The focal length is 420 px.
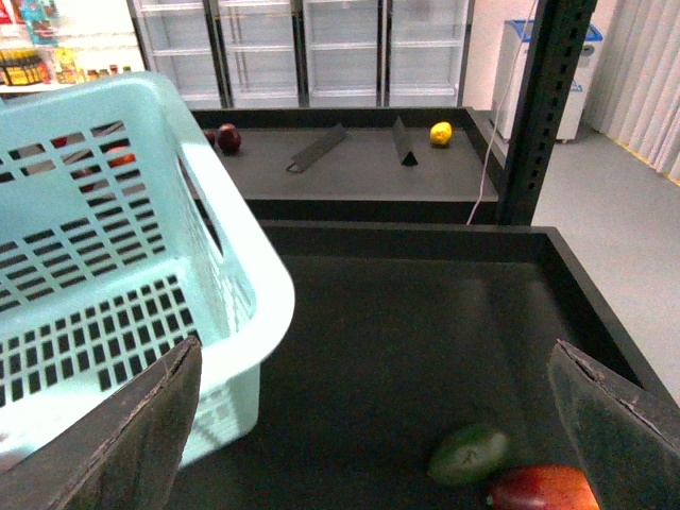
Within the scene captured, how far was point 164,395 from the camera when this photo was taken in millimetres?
80

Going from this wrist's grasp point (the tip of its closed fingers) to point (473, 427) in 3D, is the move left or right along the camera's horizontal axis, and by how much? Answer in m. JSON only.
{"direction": "right", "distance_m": 0.146}

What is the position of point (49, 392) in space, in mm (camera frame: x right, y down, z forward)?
(-247, 112, 356)

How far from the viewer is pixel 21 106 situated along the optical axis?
306 mm

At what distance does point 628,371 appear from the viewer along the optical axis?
54.1 centimetres

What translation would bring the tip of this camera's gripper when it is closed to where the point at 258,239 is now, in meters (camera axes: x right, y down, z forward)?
(-0.049, -0.033, 0.113)

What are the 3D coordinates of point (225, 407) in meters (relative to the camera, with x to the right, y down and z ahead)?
(-0.065, 0.083, 0.239)

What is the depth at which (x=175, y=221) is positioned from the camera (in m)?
0.41

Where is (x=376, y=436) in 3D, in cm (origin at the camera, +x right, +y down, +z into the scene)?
(4.6, 21.9, 52.5)

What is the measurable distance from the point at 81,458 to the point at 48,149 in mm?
345

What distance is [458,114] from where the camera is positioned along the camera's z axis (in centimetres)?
149.5

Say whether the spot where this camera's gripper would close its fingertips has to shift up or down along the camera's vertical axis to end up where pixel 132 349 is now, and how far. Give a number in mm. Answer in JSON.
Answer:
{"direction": "down", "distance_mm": 58}

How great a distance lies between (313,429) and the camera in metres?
0.53

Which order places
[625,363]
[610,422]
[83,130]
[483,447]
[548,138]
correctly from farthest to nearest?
1. [548,138]
2. [625,363]
3. [483,447]
4. [83,130]
5. [610,422]

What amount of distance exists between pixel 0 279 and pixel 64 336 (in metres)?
0.07

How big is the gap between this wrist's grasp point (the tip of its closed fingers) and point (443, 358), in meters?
0.57

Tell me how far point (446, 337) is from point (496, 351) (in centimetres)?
7.7

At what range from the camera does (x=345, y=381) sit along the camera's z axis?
0.60m

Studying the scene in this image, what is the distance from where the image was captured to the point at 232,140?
1.33m

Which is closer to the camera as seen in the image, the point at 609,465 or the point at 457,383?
the point at 609,465

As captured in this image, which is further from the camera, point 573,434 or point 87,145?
point 87,145

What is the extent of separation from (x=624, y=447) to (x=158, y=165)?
37.9 centimetres

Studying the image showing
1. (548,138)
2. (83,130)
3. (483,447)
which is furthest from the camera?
(548,138)

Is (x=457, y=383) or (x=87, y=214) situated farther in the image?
(x=457, y=383)

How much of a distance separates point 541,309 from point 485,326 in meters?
0.12

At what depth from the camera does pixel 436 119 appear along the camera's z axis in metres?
1.51

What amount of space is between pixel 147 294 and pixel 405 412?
1.150ft
